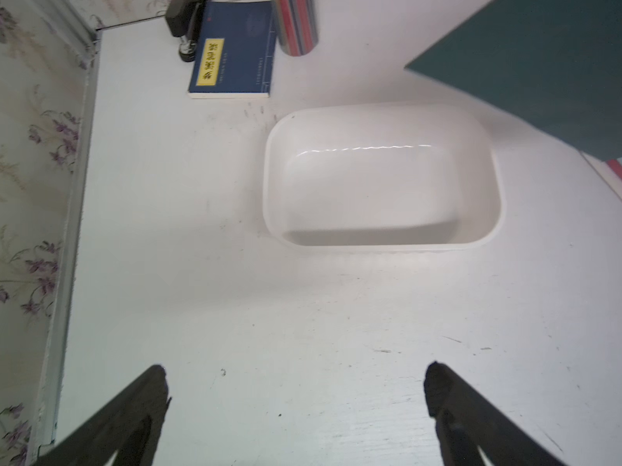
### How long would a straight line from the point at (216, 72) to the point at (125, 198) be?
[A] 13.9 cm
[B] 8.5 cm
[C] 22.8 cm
C

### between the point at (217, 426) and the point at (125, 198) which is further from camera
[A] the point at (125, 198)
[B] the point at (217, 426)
A

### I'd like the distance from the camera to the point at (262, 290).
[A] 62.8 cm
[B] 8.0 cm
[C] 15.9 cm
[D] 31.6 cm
D

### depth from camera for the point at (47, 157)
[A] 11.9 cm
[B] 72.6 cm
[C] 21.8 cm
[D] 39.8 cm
D

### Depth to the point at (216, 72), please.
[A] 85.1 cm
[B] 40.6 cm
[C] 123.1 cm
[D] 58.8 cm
B

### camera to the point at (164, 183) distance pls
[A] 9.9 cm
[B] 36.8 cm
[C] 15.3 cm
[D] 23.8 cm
B

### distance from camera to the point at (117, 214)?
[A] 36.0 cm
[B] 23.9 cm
A

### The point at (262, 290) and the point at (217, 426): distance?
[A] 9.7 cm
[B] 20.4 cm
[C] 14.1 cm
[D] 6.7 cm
C

